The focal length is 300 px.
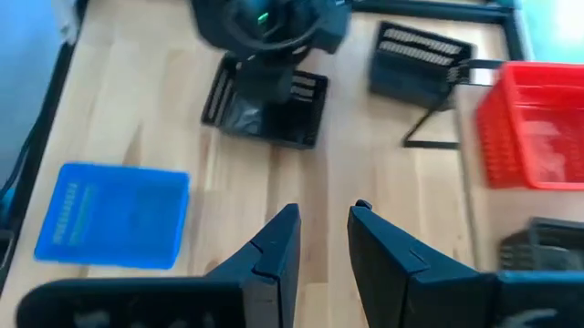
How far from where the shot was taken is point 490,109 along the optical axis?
28.9 cm

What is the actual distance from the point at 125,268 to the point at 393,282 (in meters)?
0.401

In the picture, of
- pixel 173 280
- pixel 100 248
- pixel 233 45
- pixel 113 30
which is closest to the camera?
pixel 173 280

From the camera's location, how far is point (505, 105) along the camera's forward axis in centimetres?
26.6

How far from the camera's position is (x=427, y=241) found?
41.8cm

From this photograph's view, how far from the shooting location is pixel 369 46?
1.642 ft

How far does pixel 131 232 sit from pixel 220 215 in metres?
0.110

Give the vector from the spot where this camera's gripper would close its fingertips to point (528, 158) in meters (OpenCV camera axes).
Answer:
(0.178, -0.023, 0.129)

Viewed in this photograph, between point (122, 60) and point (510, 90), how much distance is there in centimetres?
51.3

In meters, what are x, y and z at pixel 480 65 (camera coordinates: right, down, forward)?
(0.206, -0.112, 0.331)

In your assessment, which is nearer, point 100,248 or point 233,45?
point 233,45

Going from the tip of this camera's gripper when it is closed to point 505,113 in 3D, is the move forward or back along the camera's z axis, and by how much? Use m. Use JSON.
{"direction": "forward", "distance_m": 0.157}

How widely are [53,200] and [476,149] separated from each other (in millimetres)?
469

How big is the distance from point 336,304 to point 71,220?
345 millimetres

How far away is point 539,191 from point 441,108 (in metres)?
0.167

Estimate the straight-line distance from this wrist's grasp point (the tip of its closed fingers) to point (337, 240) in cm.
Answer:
31.4

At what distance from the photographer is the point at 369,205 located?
42.0 centimetres

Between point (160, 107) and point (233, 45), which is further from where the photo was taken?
point (160, 107)

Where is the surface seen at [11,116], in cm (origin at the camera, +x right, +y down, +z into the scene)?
(-40.4, -6.8, 41.4)

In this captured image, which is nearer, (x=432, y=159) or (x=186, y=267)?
(x=186, y=267)

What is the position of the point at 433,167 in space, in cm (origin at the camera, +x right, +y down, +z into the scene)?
(20.8, 0.4, 44.9)

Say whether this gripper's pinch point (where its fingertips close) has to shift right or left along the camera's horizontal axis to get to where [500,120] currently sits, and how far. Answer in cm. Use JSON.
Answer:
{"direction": "right", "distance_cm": 17.8}

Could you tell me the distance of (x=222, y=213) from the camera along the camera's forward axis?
405 mm

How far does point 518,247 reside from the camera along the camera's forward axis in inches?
9.79

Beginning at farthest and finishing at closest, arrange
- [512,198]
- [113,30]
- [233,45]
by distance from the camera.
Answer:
[113,30] > [512,198] > [233,45]

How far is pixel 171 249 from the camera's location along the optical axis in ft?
1.201

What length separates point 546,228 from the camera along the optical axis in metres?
0.236
